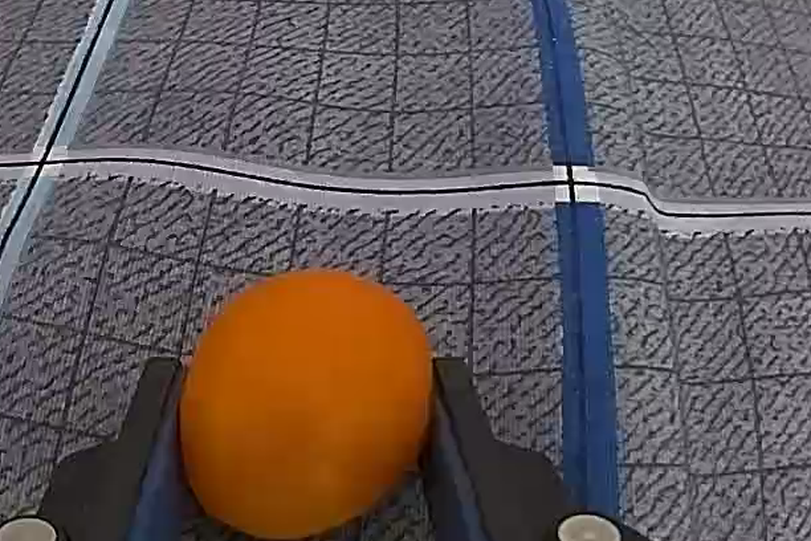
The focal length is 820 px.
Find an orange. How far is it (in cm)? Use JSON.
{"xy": [306, 403], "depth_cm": 9.9}
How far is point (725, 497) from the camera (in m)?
0.113
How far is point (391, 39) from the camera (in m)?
0.181
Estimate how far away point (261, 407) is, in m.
0.100
